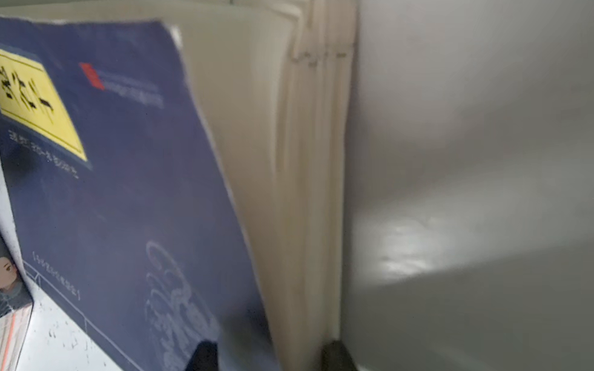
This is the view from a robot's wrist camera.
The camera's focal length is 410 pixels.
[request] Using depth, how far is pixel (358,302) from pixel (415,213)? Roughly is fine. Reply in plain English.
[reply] The distance is about 3 cm.
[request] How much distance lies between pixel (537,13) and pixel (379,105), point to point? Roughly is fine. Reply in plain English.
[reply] Roughly 3 cm.
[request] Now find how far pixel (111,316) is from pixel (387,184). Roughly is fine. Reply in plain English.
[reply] Around 11 cm, point to point.
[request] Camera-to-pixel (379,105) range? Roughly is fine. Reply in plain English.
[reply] Pixel (379,105) sits about 8 cm away.
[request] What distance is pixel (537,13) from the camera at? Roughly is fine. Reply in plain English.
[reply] Maybe 6 cm.
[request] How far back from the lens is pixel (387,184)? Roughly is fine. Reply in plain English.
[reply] Maybe 9 cm.
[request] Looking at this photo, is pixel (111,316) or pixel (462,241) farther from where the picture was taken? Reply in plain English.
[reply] Pixel (111,316) is the more distant one.
